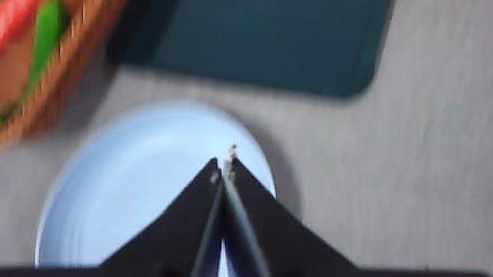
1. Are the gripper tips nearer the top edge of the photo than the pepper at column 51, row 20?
no
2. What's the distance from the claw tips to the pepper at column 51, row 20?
43.9 centimeters
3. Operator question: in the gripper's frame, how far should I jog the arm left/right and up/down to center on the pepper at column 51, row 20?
left by 17.7 centimeters, down by 6.2 centimeters
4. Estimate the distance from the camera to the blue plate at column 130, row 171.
43.8 centimeters
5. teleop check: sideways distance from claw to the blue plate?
left by 8.2 centimeters
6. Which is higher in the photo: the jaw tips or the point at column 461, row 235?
the jaw tips
